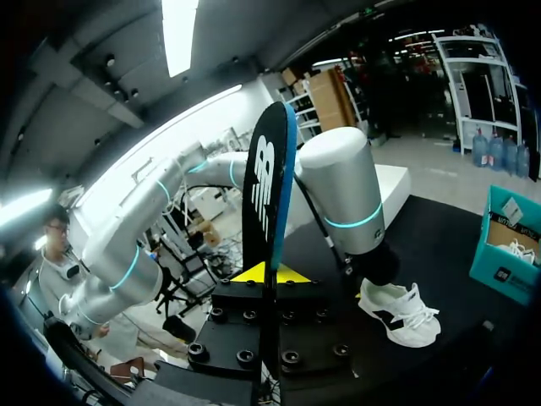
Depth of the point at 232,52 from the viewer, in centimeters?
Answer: Roughly 326.0 cm.
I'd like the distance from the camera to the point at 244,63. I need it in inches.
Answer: Roughly 159.4 in.
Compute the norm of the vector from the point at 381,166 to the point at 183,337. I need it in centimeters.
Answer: Roughly 208.2 cm.
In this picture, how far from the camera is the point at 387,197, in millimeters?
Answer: Roughly 552 mm.
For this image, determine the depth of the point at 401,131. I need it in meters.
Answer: Roughly 2.985 m.
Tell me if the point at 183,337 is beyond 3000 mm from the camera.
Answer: No.
